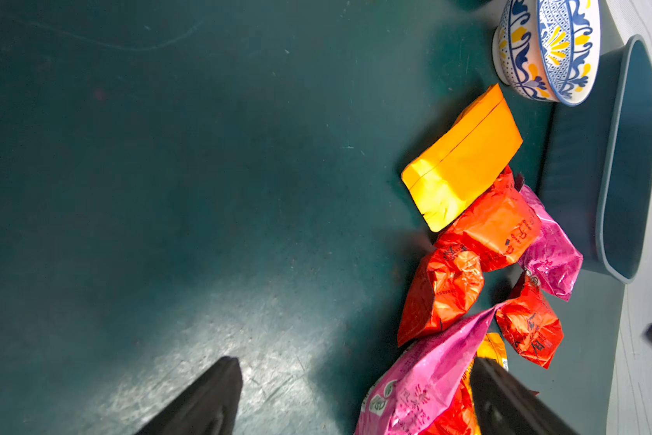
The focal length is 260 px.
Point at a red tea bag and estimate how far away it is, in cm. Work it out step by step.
Position in the image: (447, 281)
Edge pixels: (424, 336), (464, 247)
Apparent size = sqrt((464 - 424)**2 + (336 - 247)**2) = 98 px
Actual size ~ 6.7 cm
Depth = focal length * actual size / apparent size = 260 * 6.7 / 98 = 17.8 cm
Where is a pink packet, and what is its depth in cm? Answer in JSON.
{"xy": [551, 260], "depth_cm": 24.0}
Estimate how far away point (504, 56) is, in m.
0.224
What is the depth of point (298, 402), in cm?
16.1
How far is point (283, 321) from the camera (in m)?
0.154
